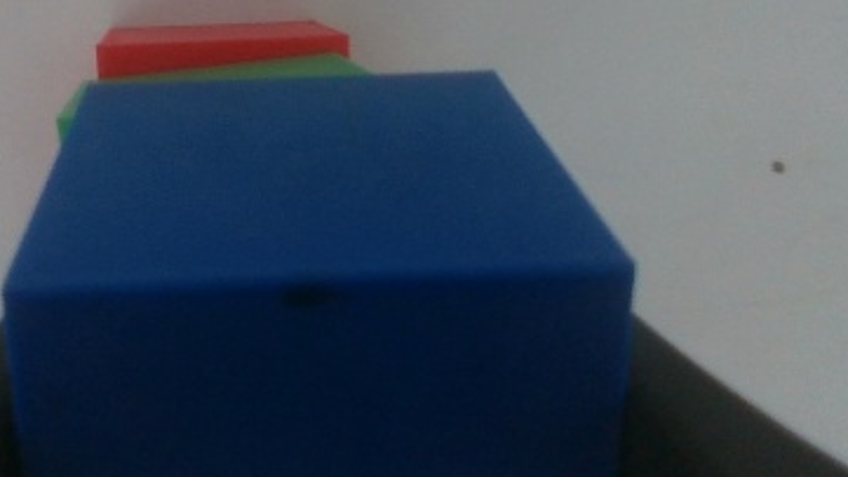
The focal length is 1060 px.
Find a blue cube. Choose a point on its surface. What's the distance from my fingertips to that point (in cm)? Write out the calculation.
Where the fingertips would meet: pixel (321, 380), depth: about 11.9 cm
Blue cube: pixel (320, 280), depth: about 11.4 cm
Ahead = object depth - fingertip depth = 11.4 - 11.9 = -0.5 cm
Right of the fingertips: about 0.0 cm
Down from the fingertips: about -1.2 cm
Distance = sqrt(ahead^2 + right^2 + down^2) = sqrt((-0.5)^2 + 0.0^2 + (-1.2)^2) = 1.3 cm
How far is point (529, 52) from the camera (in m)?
0.264
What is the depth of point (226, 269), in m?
0.114
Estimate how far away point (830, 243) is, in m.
0.279
